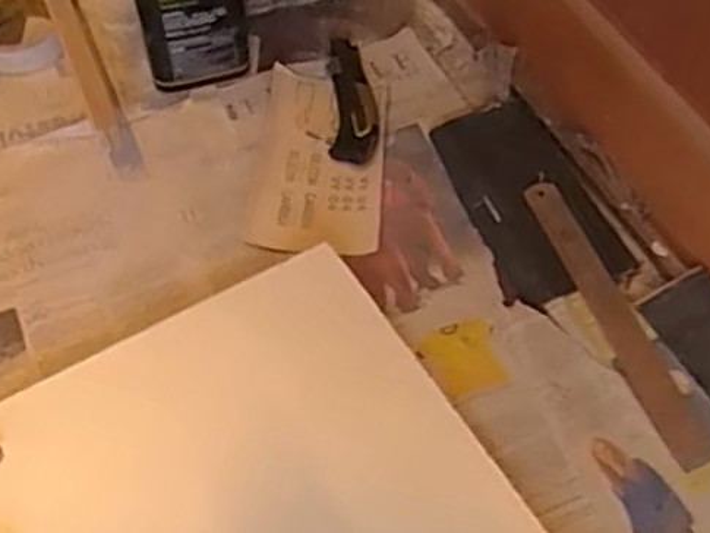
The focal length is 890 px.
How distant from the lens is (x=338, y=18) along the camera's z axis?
849 millimetres

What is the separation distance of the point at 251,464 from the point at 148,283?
172mm

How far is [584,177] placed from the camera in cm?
71.1

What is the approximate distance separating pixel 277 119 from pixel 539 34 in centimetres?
23.5

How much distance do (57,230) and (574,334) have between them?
0.40 m

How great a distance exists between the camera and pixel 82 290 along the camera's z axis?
669mm

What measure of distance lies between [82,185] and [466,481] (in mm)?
394

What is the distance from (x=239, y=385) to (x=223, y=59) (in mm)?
310

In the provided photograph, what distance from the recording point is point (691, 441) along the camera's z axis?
0.58 meters

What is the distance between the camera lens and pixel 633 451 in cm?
58.4

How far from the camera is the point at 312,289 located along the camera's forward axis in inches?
25.48

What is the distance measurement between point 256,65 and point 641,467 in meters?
0.48

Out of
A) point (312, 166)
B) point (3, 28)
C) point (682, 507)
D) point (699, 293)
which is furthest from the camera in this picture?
point (3, 28)

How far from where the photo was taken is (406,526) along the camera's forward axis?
1.807 ft

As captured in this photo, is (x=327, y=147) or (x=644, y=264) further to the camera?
(x=327, y=147)

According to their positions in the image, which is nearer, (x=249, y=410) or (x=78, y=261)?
(x=249, y=410)

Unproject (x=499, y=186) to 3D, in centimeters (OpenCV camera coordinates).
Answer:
(11.4, -6.3, 70.2)

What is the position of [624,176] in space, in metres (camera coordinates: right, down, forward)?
(0.211, -0.071, 0.696)

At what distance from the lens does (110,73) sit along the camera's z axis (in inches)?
31.59

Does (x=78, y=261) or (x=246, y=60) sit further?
(x=246, y=60)

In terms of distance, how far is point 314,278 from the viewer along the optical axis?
2.137 ft

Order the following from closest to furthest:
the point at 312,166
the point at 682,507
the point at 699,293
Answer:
the point at 682,507, the point at 699,293, the point at 312,166

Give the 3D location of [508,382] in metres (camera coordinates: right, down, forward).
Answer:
(0.105, 0.079, 0.606)
